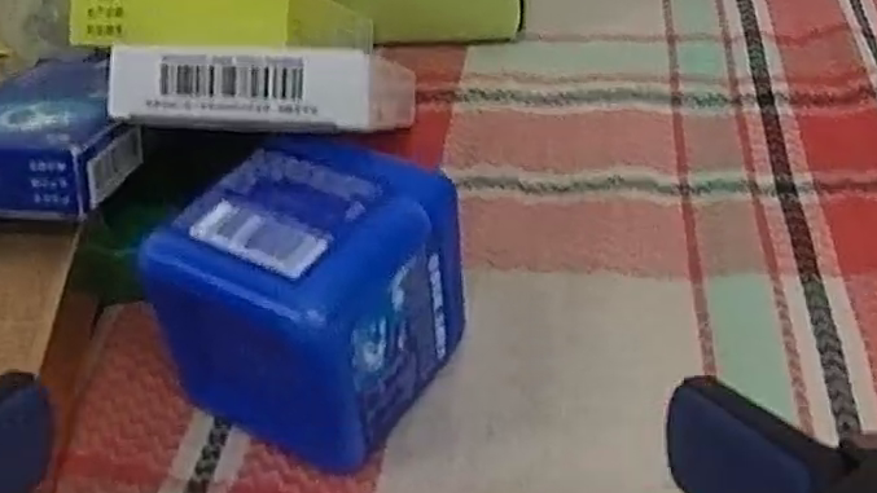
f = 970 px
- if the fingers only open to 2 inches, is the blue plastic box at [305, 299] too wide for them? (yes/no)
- Yes
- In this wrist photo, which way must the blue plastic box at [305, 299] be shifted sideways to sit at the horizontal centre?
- Right
